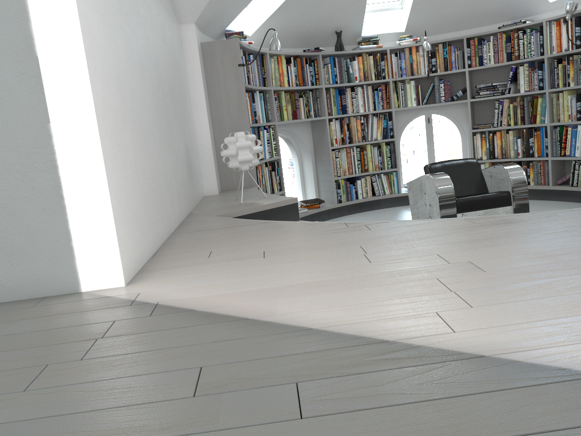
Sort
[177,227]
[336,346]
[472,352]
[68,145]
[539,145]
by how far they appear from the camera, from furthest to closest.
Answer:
[539,145], [177,227], [68,145], [336,346], [472,352]

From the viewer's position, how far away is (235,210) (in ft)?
11.2

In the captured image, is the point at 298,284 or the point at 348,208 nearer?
the point at 298,284

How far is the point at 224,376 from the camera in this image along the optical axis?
1.10 meters

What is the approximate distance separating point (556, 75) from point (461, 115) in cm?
129

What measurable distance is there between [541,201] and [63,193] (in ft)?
18.2

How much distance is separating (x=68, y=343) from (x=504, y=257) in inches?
54.7

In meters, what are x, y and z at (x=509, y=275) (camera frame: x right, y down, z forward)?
(0.66, 0.22, 1.53)

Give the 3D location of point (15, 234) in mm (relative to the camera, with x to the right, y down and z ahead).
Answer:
(-1013, 115, 1849)

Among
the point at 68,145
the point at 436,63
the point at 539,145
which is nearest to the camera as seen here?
the point at 68,145

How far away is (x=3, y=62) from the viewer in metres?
1.76

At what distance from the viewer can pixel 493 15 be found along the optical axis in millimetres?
6157

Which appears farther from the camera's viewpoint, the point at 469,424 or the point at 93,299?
the point at 93,299

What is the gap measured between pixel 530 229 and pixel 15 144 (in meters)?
1.99

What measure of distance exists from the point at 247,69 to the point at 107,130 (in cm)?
330

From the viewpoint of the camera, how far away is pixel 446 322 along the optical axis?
4.07ft

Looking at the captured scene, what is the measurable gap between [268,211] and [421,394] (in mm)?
2670

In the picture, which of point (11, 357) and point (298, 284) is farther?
point (298, 284)

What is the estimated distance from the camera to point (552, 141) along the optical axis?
19.0 ft

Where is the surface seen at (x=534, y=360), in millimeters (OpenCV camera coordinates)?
(490, 317, 1012)

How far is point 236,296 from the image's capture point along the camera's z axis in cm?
163

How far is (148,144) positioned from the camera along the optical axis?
8.47ft

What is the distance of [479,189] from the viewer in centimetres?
472
